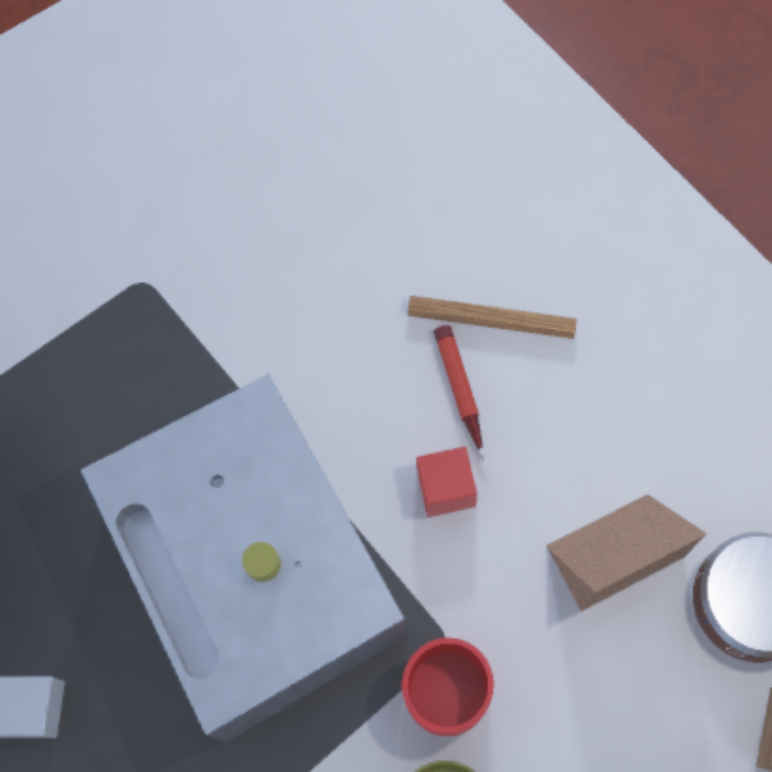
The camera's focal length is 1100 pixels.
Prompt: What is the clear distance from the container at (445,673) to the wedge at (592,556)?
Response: 7.8 centimeters.

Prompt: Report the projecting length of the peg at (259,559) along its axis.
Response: 1.6 centimeters.

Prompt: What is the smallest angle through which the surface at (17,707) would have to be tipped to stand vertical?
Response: 90°.

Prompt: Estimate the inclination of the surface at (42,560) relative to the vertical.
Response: 90°.

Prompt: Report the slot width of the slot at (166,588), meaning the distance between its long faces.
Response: 2.2 centimeters.

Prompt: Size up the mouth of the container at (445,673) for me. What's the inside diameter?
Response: 5.1 centimeters.

